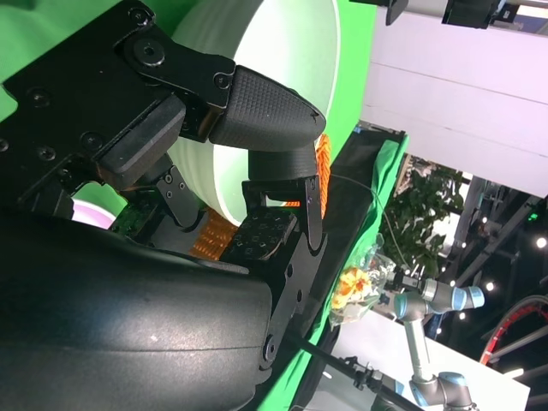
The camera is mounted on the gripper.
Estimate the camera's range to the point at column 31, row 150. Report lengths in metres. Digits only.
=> 0.062
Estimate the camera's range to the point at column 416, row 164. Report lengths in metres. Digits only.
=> 3.089
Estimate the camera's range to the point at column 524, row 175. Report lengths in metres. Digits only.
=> 2.241
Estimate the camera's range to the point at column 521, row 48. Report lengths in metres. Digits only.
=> 1.802
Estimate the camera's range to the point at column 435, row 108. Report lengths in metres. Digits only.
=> 2.260
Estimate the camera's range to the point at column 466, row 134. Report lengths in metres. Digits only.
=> 2.265
